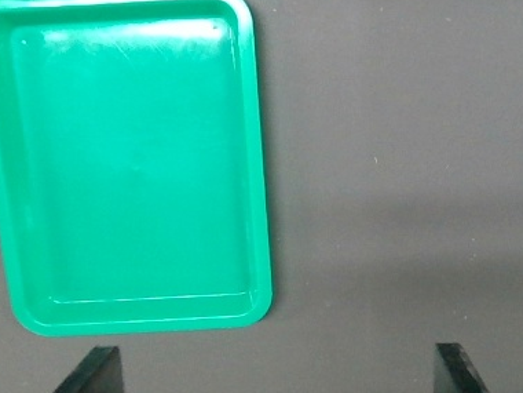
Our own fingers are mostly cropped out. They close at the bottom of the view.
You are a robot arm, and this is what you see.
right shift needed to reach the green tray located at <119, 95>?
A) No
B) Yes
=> A)
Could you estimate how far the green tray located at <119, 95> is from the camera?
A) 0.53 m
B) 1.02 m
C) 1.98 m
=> A)
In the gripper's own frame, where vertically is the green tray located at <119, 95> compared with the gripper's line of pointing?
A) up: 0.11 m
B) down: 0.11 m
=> A)
